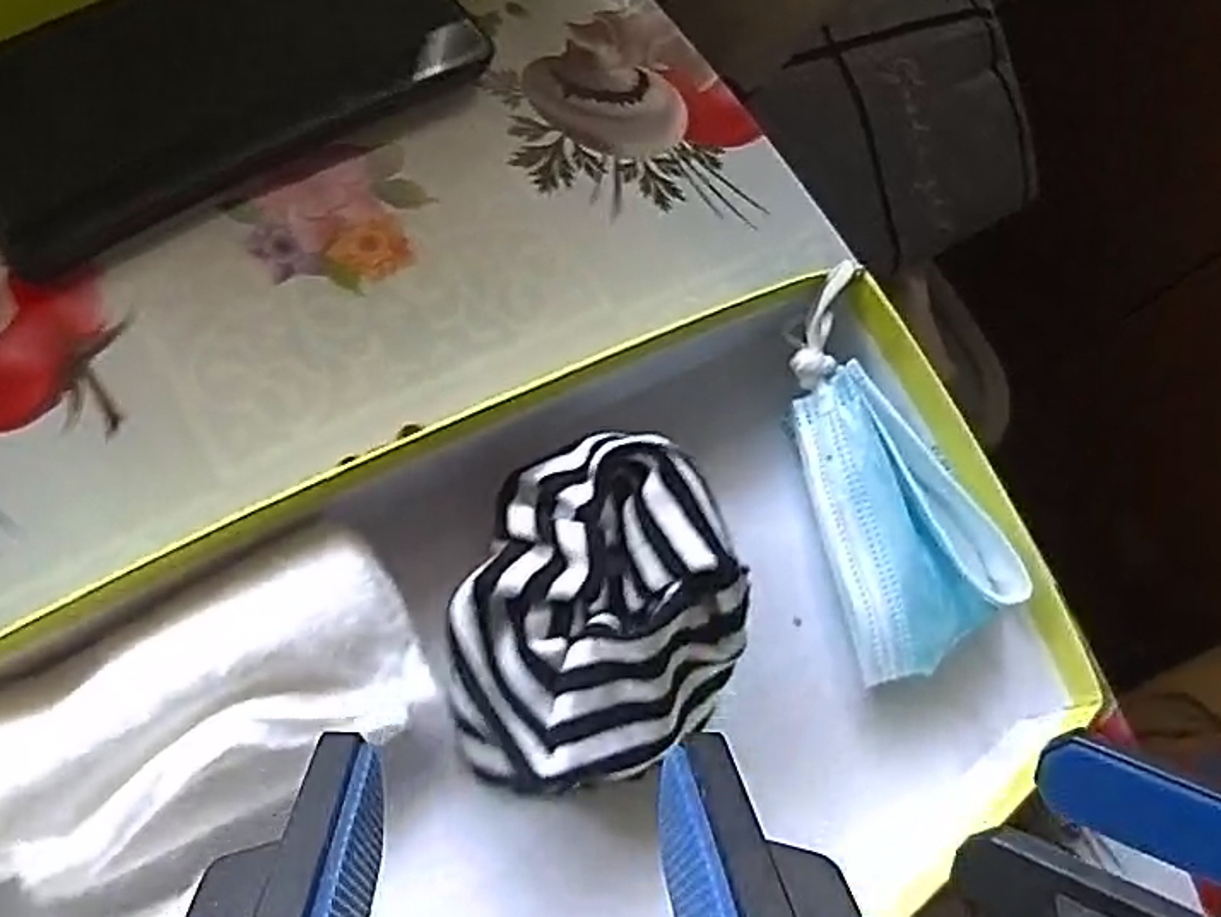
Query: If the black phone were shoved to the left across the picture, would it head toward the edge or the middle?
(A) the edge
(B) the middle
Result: (A)
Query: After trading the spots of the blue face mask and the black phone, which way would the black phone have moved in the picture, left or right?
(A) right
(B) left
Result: (A)
